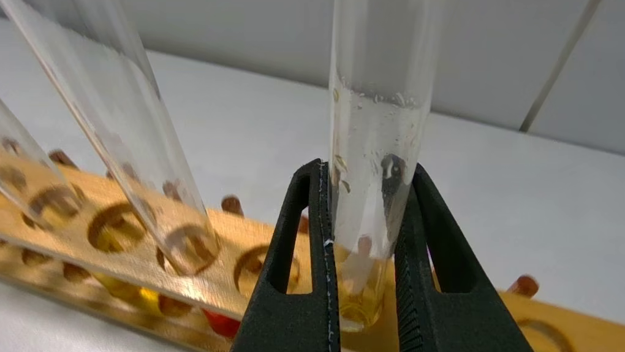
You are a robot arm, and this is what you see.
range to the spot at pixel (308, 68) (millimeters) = 323
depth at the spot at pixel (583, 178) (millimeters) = 269
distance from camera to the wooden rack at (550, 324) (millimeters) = 122
